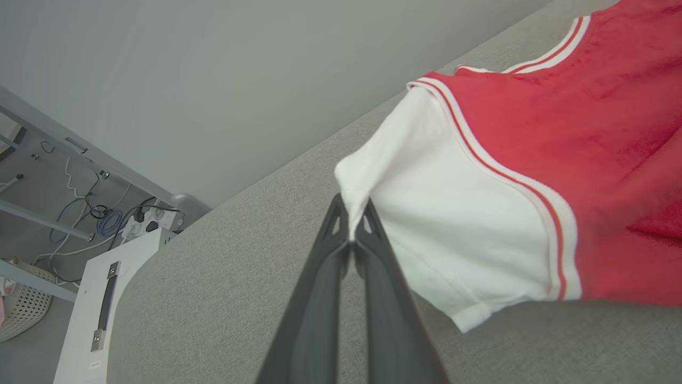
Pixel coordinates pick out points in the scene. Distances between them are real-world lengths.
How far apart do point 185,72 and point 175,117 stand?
0.286ft

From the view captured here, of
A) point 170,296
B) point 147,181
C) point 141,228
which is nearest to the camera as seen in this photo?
point 170,296

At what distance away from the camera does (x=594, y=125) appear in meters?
0.174

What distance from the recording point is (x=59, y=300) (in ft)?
2.847

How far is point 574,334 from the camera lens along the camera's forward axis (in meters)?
0.167

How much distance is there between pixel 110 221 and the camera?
1003 millimetres

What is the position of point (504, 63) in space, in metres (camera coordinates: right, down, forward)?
(0.211, -0.154, 0.327)

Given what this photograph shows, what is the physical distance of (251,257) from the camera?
28.3 centimetres

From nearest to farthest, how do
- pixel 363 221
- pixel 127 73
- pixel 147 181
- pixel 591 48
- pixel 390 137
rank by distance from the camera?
pixel 363 221 < pixel 390 137 < pixel 591 48 < pixel 127 73 < pixel 147 181

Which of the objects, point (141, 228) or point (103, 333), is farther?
point (141, 228)

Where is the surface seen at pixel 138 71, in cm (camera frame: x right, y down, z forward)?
(-30.7, -17.2, 38.6)

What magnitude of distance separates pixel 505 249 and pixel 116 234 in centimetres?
125.0

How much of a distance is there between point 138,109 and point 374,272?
0.514 meters

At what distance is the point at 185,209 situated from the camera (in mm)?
604

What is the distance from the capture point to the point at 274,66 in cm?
46.7

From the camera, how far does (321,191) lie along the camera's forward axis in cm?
30.0

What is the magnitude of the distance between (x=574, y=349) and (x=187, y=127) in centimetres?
58.2

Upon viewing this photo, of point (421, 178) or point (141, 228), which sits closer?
point (421, 178)

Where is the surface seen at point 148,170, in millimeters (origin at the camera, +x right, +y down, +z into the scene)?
(-381, -26, 509)

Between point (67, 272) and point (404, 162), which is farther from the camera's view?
point (67, 272)

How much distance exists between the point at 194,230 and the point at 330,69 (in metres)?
0.382

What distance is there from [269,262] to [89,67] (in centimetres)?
38.8

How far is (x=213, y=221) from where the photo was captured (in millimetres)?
348
